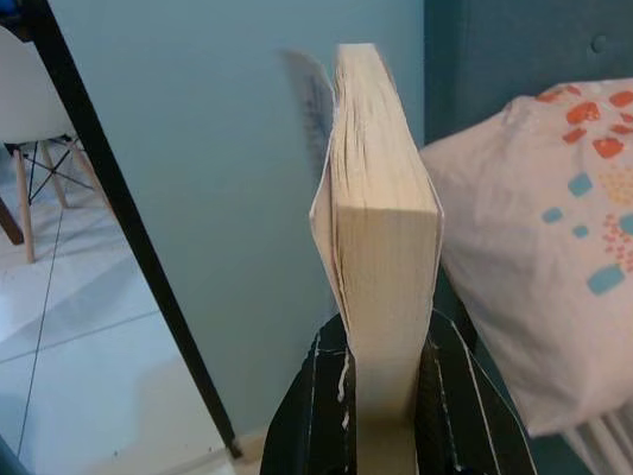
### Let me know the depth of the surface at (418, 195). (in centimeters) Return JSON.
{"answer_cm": 7.7}

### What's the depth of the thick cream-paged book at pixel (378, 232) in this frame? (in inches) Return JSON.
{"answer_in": 2.9}

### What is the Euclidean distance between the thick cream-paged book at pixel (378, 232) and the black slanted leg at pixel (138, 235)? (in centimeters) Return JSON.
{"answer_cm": 66.1}

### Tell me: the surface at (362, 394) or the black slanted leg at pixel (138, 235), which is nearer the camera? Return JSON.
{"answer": "surface at (362, 394)"}

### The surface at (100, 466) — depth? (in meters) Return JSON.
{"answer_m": 1.004}

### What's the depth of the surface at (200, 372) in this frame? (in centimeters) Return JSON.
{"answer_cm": 84.7}

